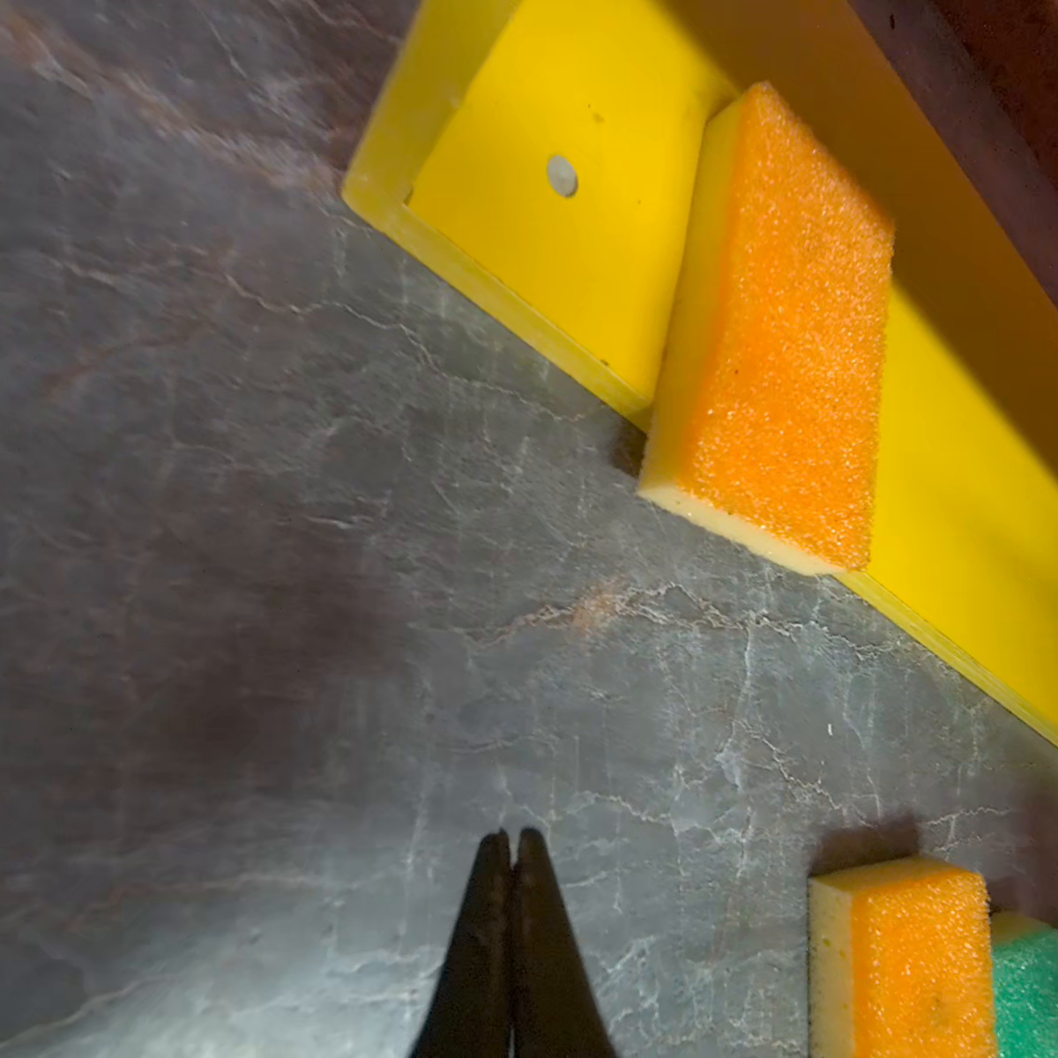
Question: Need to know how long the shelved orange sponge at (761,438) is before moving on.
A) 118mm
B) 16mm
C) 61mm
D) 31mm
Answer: A

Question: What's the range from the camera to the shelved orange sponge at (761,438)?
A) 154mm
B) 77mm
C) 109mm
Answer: A

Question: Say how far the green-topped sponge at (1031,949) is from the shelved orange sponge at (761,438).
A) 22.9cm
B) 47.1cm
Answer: A

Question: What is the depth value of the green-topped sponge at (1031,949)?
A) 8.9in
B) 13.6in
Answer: A

